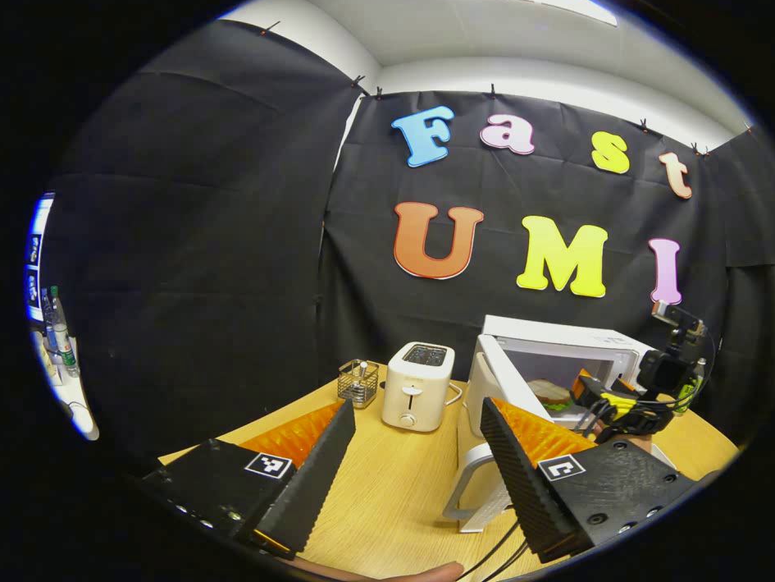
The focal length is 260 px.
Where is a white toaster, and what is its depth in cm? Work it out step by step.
Position in the image: (417, 385)
Endpoints: (385, 380), (447, 392)
Size in pixels = sqrt((447 - 385)^2 + (392 - 380)^2) = 63 px
Actual size ≈ 11.2 cm
Depth = focal length * actual size / size in pixels = 260 * 11.2 / 63 = 46.2 cm
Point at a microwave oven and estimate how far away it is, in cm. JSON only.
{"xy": [560, 352], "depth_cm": 42.0}
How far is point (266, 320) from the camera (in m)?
0.720
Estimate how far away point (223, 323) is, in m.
0.589
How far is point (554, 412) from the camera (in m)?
0.409
